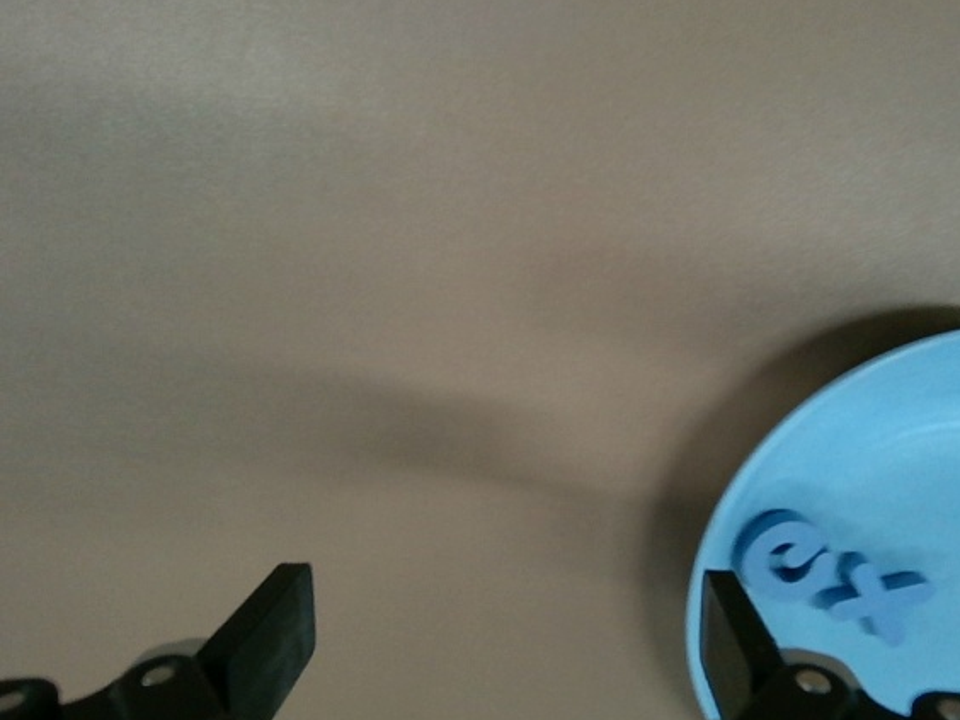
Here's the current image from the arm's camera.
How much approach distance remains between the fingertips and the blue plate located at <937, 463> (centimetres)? Still 6.9 centimetres.
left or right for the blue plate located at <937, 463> Confirmed: right.
